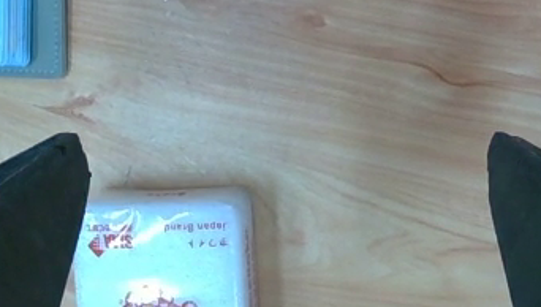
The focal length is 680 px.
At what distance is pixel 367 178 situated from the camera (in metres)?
0.277

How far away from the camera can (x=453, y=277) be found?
27.7cm

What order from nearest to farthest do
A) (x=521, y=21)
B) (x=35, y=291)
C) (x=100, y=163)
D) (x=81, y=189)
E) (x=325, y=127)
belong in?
1. (x=35, y=291)
2. (x=81, y=189)
3. (x=521, y=21)
4. (x=325, y=127)
5. (x=100, y=163)

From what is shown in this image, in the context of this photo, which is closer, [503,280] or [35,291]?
[35,291]

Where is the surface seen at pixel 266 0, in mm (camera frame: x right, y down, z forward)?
(-2, -63, 273)

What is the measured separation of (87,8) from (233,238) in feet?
0.385

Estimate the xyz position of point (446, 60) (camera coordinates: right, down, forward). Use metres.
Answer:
(0.069, -0.037, 0.263)

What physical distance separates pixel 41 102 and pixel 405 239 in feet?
0.548

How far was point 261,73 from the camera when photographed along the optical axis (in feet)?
0.915

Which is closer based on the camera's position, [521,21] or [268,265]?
[521,21]

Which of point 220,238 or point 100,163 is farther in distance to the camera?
point 100,163

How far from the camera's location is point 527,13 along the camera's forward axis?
254 millimetres

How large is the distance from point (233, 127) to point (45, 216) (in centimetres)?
16.0

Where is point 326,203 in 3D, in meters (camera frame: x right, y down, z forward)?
(0.023, 0.020, 0.282)

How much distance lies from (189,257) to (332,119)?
0.256ft

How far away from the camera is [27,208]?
0.119 m

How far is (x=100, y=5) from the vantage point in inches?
11.33

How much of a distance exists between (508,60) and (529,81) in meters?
0.011

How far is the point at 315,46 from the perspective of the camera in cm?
27.3

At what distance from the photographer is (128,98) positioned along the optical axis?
0.292 metres

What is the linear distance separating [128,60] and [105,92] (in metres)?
0.018

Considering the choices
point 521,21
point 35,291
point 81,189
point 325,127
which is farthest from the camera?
point 325,127

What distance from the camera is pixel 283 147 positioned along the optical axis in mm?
282
